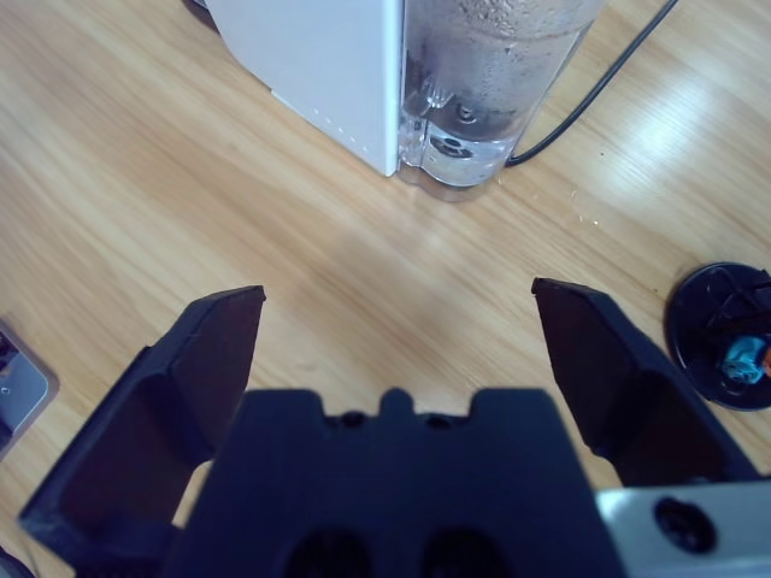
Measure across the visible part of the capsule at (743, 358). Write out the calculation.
Real size ≈ 3.1 cm
Opposite edges: (742, 383), (744, 336)
Size in pixels = √((744 − 742)² + (383 − 336)²) = 47 px
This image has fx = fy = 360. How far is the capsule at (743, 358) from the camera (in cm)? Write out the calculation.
Distance = focal length × real size ÷ size in pixels = 360 × 3.1 ÷ 47 = 23.7 cm
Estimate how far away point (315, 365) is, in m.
0.255
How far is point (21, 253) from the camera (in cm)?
26.7
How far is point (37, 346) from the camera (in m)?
0.253
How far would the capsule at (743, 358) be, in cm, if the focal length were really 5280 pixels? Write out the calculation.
Distance = focal length × real size ÷ size in pixels = 5280 × 3.1 ÷ 47 = 348.3 cm
